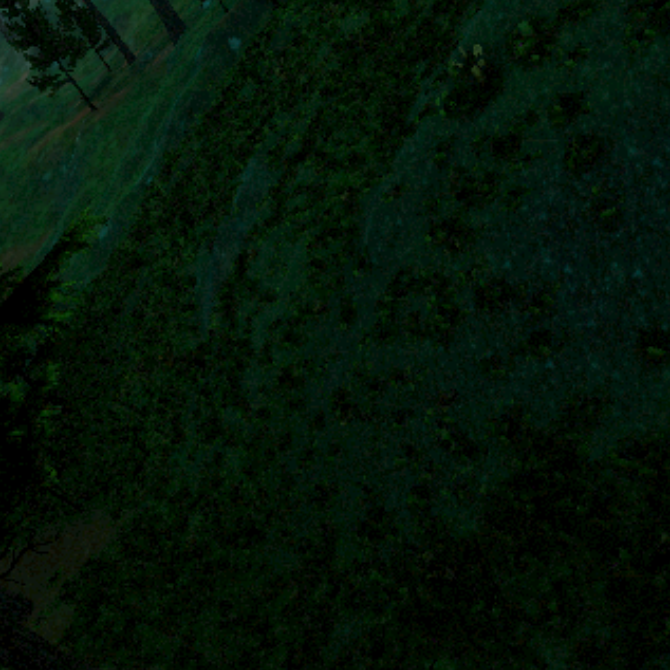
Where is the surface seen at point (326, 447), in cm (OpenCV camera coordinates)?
(-16, 267, 1582)

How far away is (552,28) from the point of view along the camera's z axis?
42.4ft

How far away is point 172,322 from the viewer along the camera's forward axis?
1152 inches

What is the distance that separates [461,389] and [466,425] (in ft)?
2.38

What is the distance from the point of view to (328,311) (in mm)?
18282

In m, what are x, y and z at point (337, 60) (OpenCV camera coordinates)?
(0.30, -8.64, 24.01)

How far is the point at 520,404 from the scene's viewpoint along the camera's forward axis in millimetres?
11529

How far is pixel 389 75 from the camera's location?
20.3 meters

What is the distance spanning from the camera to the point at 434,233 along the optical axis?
14.3 meters

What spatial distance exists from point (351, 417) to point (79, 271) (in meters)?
28.2

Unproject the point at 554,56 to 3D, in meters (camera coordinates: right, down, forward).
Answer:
(4.02, -4.92, 12.65)

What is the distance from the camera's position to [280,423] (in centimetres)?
1836

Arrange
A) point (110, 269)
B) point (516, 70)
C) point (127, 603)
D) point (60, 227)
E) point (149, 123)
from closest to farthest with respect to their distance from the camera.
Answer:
1. point (516, 70)
2. point (127, 603)
3. point (110, 269)
4. point (149, 123)
5. point (60, 227)

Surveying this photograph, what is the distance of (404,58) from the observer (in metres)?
20.2

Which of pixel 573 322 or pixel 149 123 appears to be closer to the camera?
pixel 573 322

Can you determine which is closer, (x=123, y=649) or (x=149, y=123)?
(x=123, y=649)

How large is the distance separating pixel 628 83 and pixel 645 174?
5.06ft

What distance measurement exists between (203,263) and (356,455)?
15.7m

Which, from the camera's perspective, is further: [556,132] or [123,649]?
[123,649]

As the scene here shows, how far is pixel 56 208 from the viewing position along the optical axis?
5731 cm

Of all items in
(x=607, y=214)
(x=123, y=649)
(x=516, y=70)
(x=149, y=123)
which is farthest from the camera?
(x=149, y=123)

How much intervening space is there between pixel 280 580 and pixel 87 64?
2838 inches

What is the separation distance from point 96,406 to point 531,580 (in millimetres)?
25415
